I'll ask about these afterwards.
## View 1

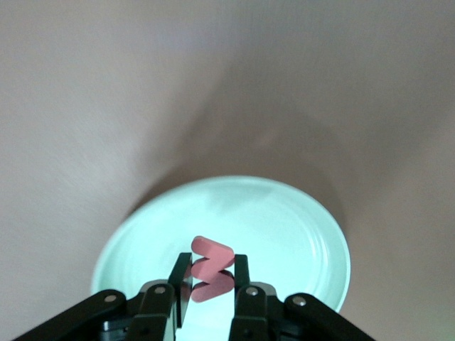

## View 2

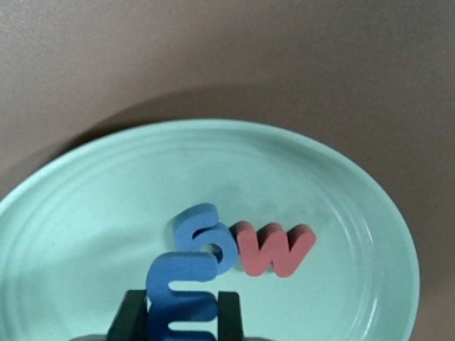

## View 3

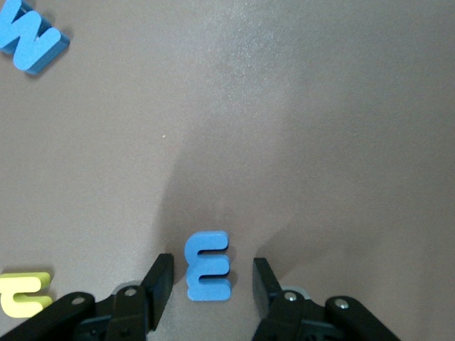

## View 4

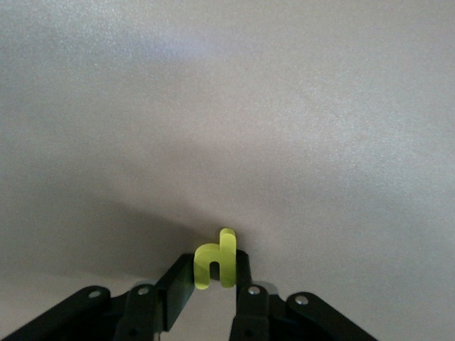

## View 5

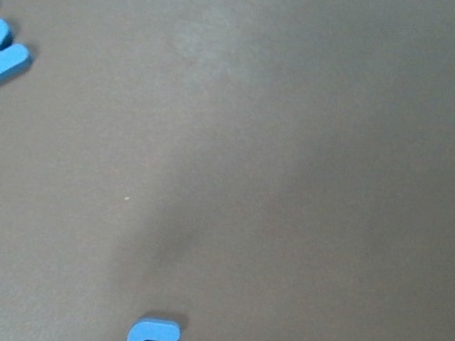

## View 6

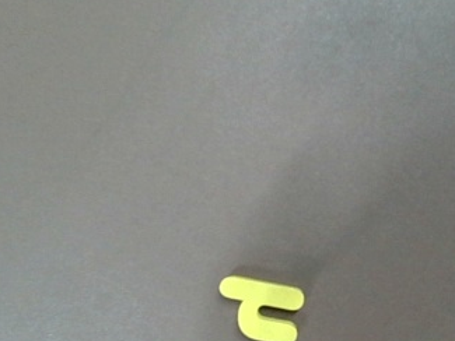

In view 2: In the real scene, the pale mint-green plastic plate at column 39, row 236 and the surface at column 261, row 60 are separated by 11.6 cm, point to point.
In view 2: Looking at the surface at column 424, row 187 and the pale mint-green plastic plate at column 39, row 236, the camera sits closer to the pale mint-green plastic plate at column 39, row 236.
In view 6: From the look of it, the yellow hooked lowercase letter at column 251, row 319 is 21.2 cm from the camera.
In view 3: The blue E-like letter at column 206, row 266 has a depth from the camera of 14.9 cm.
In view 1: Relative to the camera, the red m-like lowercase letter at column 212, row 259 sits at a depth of 14.8 cm.
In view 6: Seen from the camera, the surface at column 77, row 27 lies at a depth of 23.3 cm.
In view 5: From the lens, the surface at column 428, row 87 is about 23.3 cm away.
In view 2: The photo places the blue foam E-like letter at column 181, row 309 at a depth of 14.9 cm.
